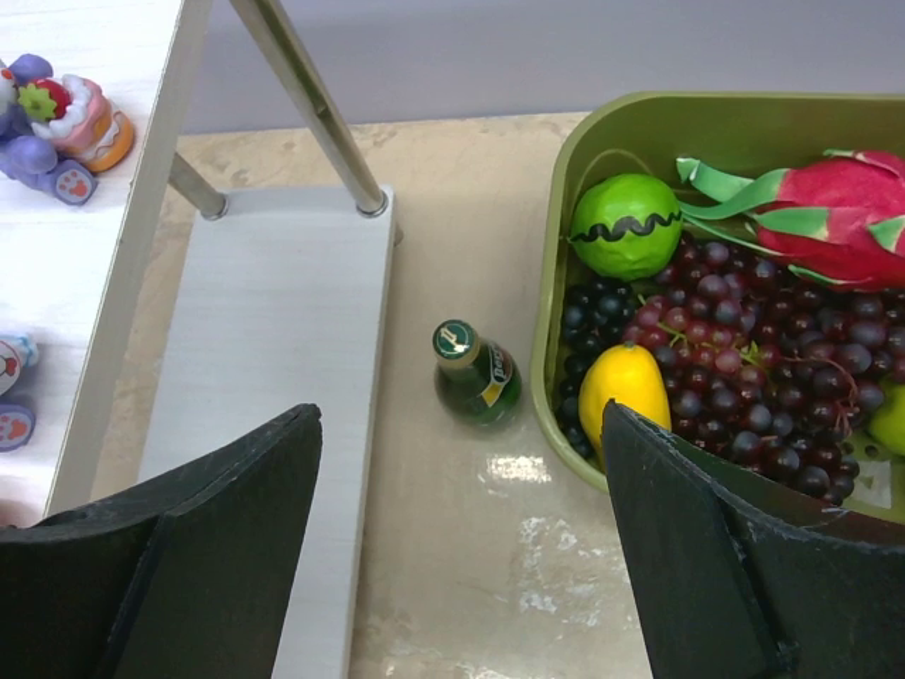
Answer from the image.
sideways alignment to the purple bunny at (x=30, y=159) ... left by 0.134 m
fingertips → the fruit bin at (x=745, y=133) ... 0.367 m
side offset the dark green bottle at (x=475, y=375) ... right by 0.009 m
